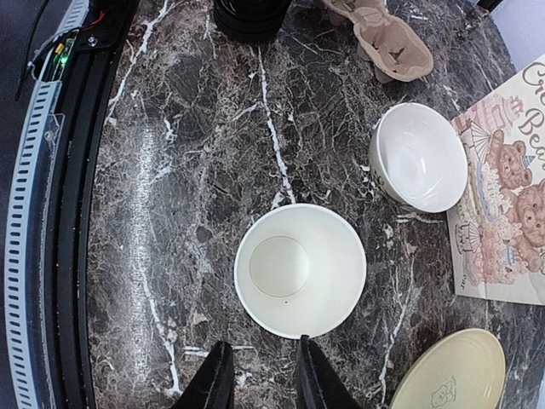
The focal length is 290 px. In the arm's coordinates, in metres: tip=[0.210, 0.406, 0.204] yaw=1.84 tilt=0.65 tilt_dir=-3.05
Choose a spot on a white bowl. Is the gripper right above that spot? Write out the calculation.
White bowl: pixel (420, 158)
Spot straight below the gripper: (249, 313)
Error right in the picture ≈ 0.205 m
Error up in the picture ≈ 0.144 m
Picture right, in the arm's axes = (cos(yaw), sin(yaw)) = (cos(1.84), sin(1.84)) = (-0.266, 0.964)
Picture up, in the arm's axes = (-sin(yaw), cos(yaw)) = (-0.964, -0.266)
Move = error right · picture right + error up · picture up = 0.205 · (-0.266, 0.964) + 0.144 · (-0.964, -0.266) = (-0.193, 0.159) m
Goal = tip + move = (0.210, 0.406) + (-0.193, 0.159) = (0.017, 0.565) m
Distance to move = √((-0.193)² + 0.159²) = 0.250 m
Lined up (within 0.02 m)? 0.250 ≥ 0.02, so no
